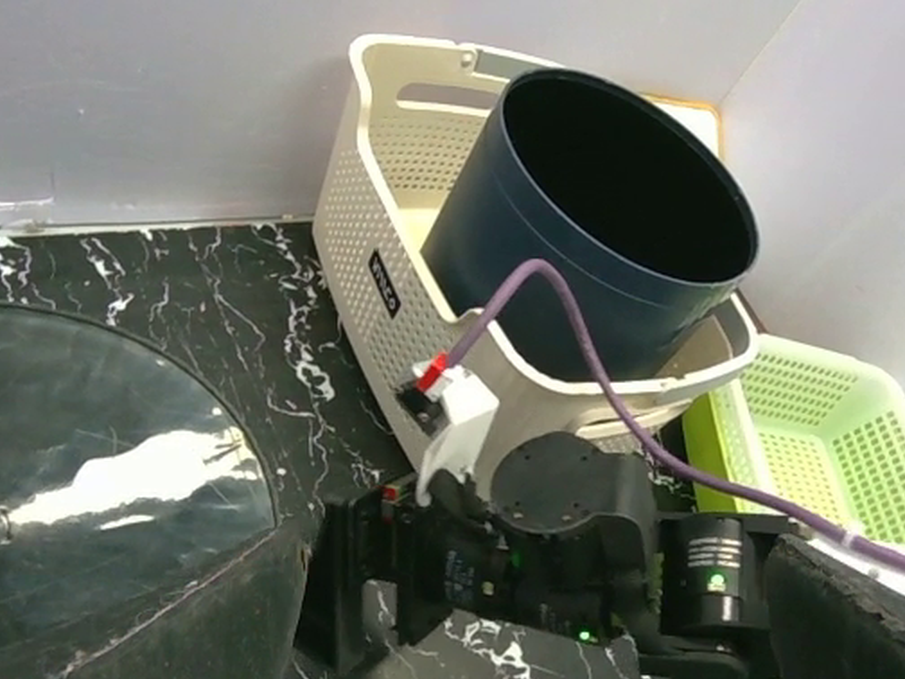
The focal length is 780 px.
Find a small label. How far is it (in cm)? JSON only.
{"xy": [376, 261], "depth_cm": 61.8}
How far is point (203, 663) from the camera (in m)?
0.105
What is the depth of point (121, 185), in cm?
64.7
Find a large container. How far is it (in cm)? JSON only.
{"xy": [593, 189], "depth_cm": 68.4}
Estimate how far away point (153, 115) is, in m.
0.613
